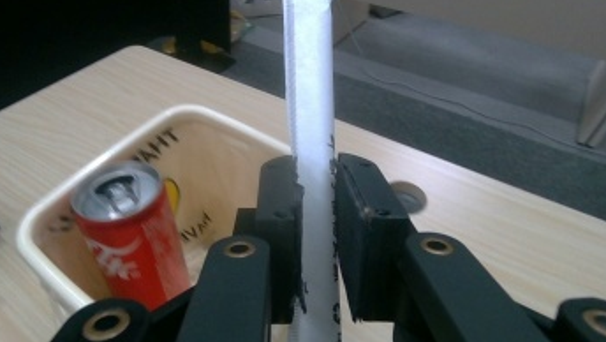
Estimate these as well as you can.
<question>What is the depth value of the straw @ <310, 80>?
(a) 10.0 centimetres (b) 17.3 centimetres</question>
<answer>a</answer>
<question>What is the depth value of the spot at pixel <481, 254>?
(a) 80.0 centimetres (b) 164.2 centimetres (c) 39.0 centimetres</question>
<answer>c</answer>
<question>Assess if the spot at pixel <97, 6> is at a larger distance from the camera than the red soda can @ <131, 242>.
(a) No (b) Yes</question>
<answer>b</answer>
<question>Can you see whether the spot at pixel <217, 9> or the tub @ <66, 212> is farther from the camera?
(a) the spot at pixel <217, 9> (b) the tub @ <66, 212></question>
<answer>a</answer>
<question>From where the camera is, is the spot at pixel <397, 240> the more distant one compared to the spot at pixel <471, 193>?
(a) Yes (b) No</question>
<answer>b</answer>
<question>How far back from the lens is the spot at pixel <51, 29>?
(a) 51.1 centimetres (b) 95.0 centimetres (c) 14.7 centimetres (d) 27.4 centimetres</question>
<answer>b</answer>
